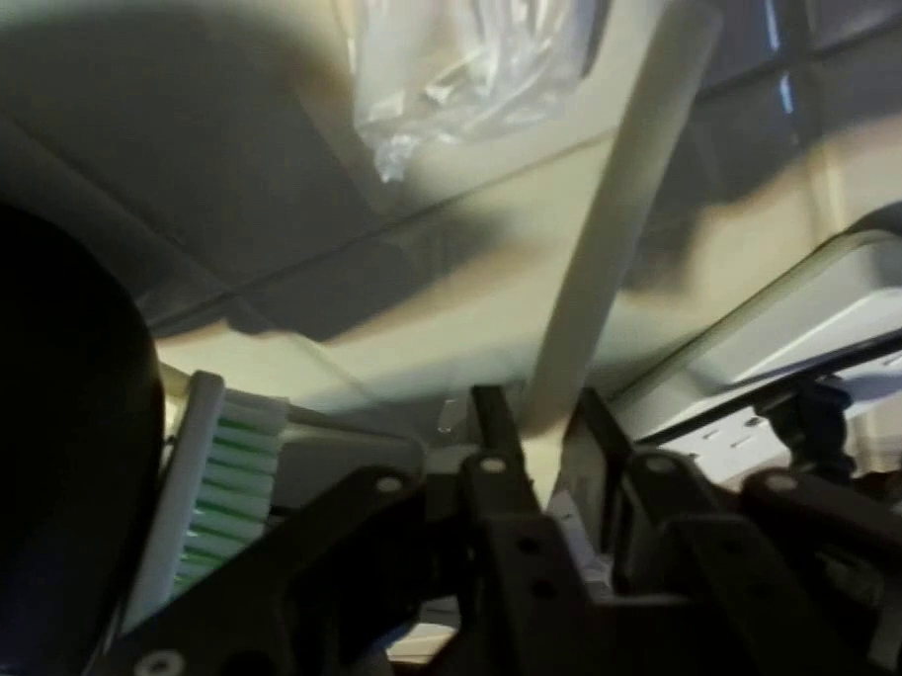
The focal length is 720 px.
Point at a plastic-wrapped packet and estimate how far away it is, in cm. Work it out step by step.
Location: (467, 65)
Opposite edges: (355, 90), (573, 90)
Apparent size = 573 − 355 = 218 px
Actual size ≈ 4.7 cm
Distance from the camera = focal length × actual size / apparent size = 720 × 4.7 / 218 = 15.5 cm
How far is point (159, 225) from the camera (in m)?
0.193
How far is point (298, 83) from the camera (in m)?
0.154
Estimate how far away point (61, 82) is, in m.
0.156
